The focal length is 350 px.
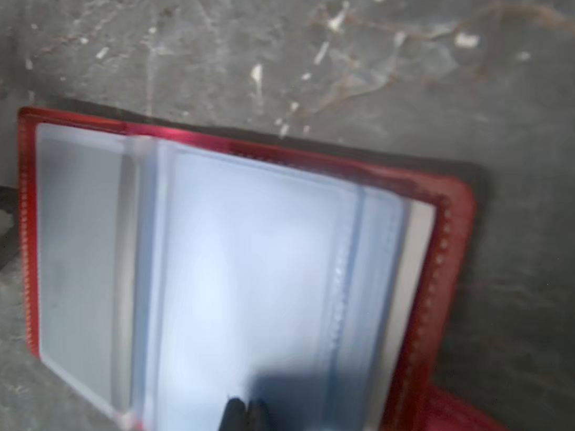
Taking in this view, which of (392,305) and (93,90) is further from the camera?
(93,90)

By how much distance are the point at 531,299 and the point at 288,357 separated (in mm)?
52

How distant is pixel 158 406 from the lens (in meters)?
0.11

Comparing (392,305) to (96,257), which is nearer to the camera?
(392,305)

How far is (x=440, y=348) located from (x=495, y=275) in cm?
1.9

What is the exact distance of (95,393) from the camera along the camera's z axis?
127 millimetres

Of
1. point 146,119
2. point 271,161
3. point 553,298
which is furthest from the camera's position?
point 146,119

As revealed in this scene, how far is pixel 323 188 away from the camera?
8.1cm

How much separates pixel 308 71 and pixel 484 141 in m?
0.04

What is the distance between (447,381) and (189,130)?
8.9 cm

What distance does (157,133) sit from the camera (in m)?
0.11

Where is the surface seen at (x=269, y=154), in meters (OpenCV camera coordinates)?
(-0.005, -0.015, 0.093)

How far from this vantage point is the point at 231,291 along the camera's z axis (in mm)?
93

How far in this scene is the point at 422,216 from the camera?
7.5 cm

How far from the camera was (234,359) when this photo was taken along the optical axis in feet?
0.31

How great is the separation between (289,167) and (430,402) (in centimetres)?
5.8

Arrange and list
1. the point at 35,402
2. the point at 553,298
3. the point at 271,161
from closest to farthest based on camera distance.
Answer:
1. the point at 553,298
2. the point at 271,161
3. the point at 35,402

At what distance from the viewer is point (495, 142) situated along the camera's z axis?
0.07 m

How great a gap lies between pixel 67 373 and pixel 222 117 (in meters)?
0.12

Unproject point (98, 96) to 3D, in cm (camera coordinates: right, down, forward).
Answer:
(-7.1, -4.1, 12.3)

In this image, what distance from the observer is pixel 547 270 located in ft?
0.23

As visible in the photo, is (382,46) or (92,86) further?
(92,86)

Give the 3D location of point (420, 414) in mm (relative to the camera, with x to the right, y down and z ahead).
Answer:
(28, 41, 81)
